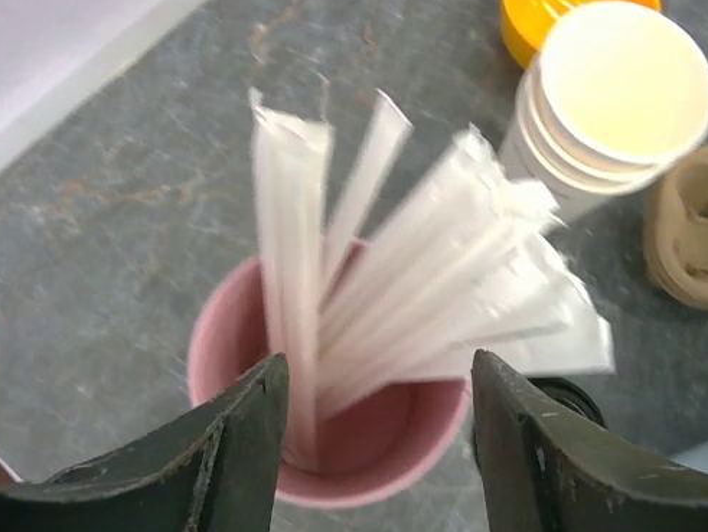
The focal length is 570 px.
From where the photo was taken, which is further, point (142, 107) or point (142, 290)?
point (142, 107)

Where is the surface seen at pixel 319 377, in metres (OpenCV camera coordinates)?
(-0.017, 0.054, 0.274)

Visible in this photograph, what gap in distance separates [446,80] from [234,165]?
17.0 cm

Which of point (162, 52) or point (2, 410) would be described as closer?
point (2, 410)

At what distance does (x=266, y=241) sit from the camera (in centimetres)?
21.4

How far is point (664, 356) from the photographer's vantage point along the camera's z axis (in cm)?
37.8

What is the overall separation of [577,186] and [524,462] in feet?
0.753

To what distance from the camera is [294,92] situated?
0.421 meters

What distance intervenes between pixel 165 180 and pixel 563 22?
0.880 ft

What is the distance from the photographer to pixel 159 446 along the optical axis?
0.088 m

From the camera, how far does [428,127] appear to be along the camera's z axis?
418 millimetres

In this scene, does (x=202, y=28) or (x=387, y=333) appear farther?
(x=202, y=28)

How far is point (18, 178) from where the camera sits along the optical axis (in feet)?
1.290

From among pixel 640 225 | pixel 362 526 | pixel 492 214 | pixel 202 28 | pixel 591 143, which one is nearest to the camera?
pixel 492 214

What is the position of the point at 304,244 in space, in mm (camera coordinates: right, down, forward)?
(-17, -8, 204)

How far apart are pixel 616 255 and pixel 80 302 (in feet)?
1.205

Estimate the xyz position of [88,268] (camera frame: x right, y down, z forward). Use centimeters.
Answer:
(-17.3, 0.2, 37.8)

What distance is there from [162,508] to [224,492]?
2.5 centimetres

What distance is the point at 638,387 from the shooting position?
0.372 meters

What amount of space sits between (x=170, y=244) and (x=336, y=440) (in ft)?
0.556

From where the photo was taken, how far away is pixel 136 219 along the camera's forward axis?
0.388 meters

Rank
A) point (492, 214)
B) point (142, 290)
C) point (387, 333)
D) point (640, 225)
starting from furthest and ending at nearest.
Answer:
point (640, 225) > point (142, 290) > point (387, 333) > point (492, 214)

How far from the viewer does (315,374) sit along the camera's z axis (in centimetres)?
27.1
